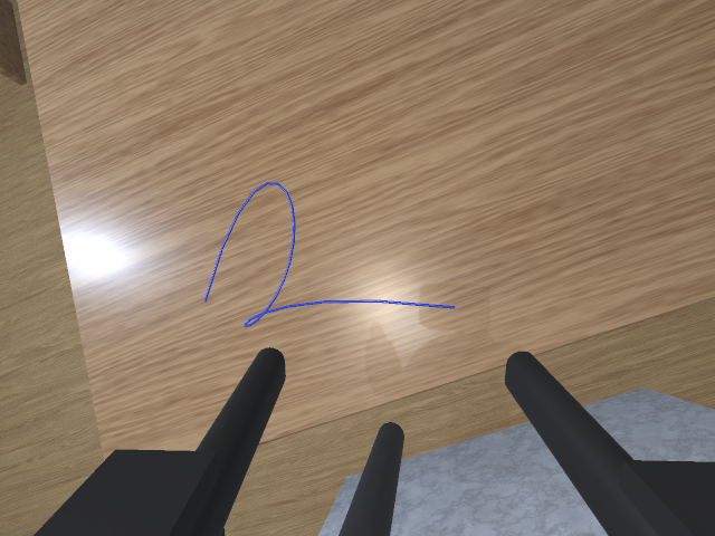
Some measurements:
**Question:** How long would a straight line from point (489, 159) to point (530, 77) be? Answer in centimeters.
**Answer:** Straight line: 10.5 cm.

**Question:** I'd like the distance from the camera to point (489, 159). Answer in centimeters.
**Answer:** The depth is 40.0 cm.

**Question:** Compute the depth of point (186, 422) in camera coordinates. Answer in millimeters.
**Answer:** Depth: 423 mm.

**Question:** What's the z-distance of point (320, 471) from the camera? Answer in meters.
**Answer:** It's about 1.236 m away.

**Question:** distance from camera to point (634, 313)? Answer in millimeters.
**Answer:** I'd estimate 355 mm.

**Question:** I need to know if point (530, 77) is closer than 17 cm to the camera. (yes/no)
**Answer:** No.

